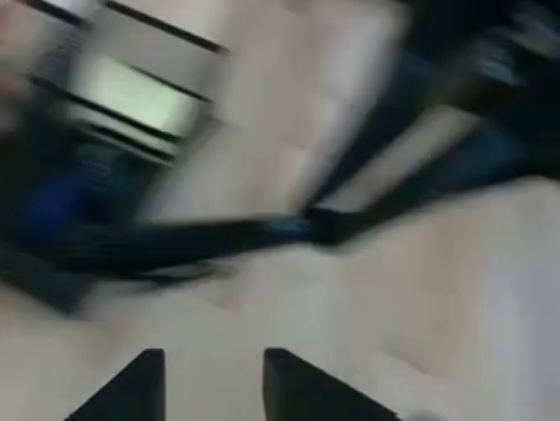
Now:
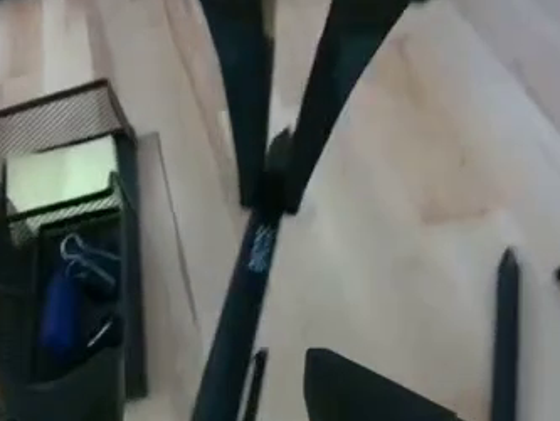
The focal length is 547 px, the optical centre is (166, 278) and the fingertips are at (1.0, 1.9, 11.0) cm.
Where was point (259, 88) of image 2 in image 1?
[371, 150]
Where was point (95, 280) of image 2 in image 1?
[103, 200]
